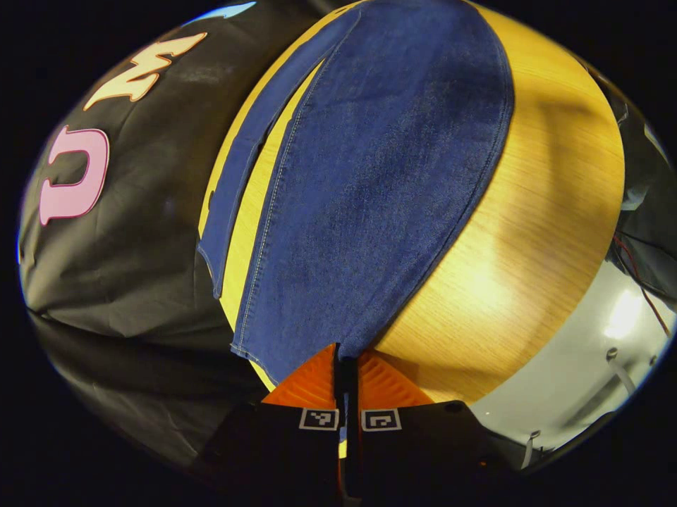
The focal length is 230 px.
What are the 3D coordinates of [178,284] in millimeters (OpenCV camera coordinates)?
(-558, 117, 637)

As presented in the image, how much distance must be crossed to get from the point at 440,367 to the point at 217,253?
0.410 metres

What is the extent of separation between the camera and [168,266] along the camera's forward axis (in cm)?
60.0

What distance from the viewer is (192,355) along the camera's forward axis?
57.6 centimetres

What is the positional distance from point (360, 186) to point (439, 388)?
0.456 feet

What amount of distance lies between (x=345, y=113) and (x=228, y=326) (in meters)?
0.893

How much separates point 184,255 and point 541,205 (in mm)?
835

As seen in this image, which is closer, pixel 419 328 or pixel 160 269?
pixel 419 328

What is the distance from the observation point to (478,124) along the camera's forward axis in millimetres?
76

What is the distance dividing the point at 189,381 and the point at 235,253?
530mm

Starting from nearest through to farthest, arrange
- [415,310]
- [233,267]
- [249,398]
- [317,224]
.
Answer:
[415,310]
[317,224]
[233,267]
[249,398]

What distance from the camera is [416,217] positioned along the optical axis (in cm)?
10.5

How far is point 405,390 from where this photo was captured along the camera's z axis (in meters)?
0.078

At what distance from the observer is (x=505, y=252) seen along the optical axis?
0.076 metres

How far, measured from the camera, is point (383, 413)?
0.192 ft

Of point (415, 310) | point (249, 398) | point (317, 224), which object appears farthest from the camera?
point (249, 398)

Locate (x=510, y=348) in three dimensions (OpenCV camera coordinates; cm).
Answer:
(7.5, 4.8, 6.9)

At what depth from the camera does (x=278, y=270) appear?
19.5 cm

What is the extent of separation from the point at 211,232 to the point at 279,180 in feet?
1.012

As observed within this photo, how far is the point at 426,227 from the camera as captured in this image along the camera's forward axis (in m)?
0.101

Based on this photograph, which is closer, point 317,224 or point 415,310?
point 415,310

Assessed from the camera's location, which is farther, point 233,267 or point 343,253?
point 233,267

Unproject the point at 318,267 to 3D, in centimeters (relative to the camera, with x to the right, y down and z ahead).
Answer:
(-1.4, 1.1, 15.7)
